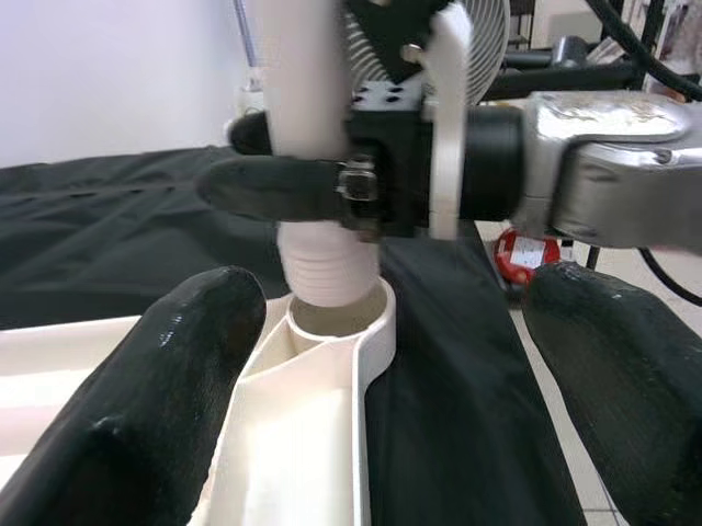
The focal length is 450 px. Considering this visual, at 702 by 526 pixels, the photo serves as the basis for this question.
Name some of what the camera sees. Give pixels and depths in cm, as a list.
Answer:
- corner socket (337, 321): 20.0 cm

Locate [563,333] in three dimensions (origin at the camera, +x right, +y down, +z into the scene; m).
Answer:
(0.039, 0.013, 0.084)

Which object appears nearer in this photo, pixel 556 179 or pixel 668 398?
pixel 668 398

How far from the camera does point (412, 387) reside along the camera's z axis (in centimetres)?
20.2

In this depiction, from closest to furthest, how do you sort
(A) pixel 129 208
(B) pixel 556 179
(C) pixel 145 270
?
(B) pixel 556 179 < (C) pixel 145 270 < (A) pixel 129 208

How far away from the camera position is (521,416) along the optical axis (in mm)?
183

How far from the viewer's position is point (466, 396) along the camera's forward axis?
195 millimetres

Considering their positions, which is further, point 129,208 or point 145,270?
point 129,208

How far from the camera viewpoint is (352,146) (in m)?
0.149

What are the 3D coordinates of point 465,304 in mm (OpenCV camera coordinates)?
(60, 22, 243)

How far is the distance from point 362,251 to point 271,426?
82 millimetres

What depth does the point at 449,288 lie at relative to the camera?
25.5 cm

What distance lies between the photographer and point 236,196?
16.2cm

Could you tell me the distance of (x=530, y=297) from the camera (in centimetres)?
10.0

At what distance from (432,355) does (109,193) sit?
0.354 meters

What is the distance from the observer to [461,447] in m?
0.176

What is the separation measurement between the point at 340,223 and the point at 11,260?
316 mm

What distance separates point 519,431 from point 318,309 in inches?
3.85
